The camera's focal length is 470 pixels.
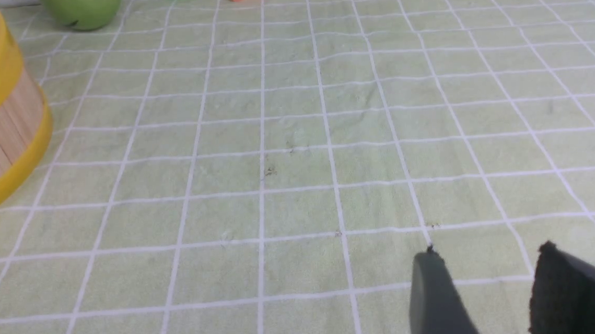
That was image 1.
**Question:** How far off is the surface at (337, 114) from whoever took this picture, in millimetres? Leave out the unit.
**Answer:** 364

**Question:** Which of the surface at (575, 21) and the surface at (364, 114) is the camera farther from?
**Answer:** surface at (575, 21)

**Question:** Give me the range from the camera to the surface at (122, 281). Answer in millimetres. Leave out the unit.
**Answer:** 264

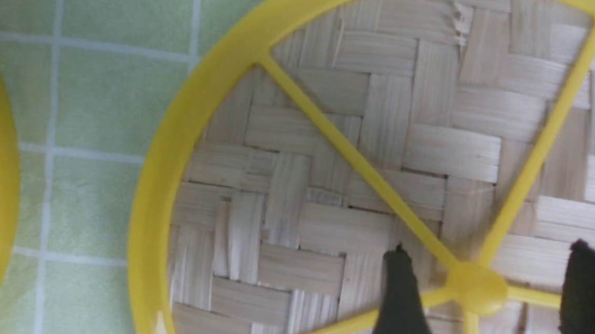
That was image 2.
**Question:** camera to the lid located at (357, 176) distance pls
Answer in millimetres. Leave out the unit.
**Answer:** 164

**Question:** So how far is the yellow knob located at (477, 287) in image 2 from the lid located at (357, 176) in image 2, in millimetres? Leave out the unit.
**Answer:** 53

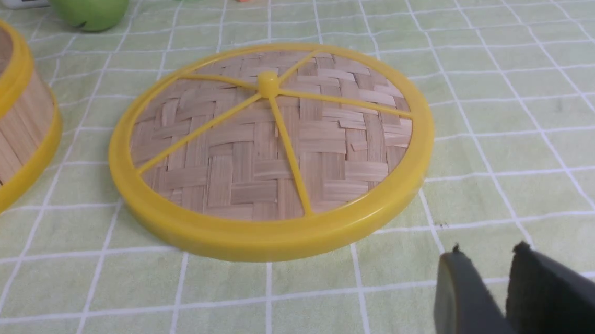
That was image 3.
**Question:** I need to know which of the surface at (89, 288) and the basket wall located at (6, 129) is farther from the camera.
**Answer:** basket wall located at (6, 129)

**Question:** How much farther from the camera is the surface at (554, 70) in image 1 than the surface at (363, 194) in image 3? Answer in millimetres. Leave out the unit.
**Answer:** 118

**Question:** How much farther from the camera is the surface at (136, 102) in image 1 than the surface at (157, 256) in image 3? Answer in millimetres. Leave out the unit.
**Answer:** 114

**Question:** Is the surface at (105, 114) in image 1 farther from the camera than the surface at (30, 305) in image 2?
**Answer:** yes

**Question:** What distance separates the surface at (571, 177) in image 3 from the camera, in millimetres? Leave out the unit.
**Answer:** 300

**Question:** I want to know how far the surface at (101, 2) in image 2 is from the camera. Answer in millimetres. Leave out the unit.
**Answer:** 190

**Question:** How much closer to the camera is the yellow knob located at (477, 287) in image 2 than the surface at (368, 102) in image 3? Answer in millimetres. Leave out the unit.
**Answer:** 178

